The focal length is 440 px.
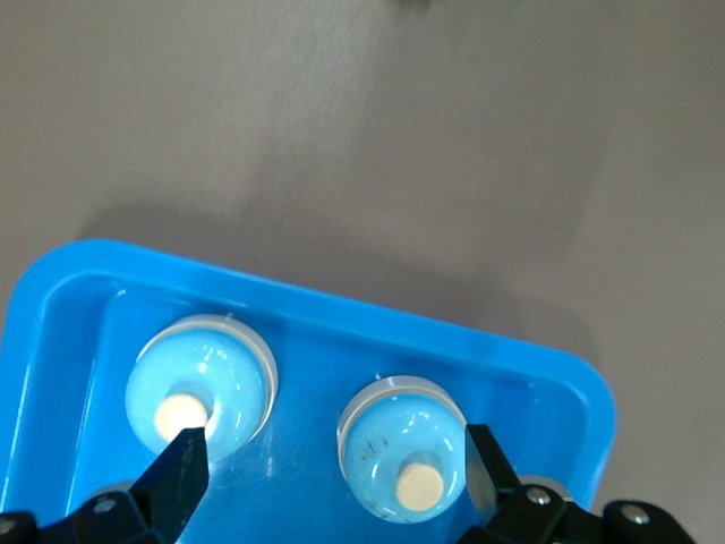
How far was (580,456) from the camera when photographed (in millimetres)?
204

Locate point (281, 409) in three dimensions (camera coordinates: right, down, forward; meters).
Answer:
(-0.041, 0.067, 0.216)

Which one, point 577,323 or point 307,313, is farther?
point 577,323

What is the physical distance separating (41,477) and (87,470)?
0.021m

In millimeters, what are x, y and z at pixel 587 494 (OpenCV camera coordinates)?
(105, 104, 205)

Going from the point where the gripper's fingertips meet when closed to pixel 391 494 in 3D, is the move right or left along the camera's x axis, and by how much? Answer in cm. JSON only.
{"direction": "right", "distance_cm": 2.2}

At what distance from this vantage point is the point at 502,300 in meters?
0.222

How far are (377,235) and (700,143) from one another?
170 millimetres

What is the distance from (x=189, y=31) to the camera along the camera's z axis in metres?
0.191

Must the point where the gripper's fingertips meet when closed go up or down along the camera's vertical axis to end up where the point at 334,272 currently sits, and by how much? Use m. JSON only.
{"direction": "up", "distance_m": 0.060}

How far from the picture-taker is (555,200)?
217 mm

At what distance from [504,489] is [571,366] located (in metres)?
0.104

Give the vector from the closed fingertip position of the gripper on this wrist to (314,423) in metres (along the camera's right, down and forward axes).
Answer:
(-0.015, 0.015, 0.055)

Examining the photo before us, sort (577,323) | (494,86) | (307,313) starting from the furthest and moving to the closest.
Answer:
(577,323) → (494,86) → (307,313)

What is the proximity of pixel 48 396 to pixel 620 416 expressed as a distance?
281 mm

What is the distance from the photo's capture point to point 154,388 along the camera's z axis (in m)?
0.173

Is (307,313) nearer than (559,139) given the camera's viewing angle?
Yes

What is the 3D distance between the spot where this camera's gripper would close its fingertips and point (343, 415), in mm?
49

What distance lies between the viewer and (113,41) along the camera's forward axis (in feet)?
0.621

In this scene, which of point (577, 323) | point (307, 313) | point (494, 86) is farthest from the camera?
point (577, 323)

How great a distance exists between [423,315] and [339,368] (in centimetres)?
4.9

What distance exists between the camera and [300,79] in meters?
0.198

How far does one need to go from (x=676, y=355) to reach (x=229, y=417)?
232 mm

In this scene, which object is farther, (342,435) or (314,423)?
(314,423)

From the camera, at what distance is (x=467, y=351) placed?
0.193m

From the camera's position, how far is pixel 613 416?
201 millimetres

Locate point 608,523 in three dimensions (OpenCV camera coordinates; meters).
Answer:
(0.053, 0.055, 0.095)
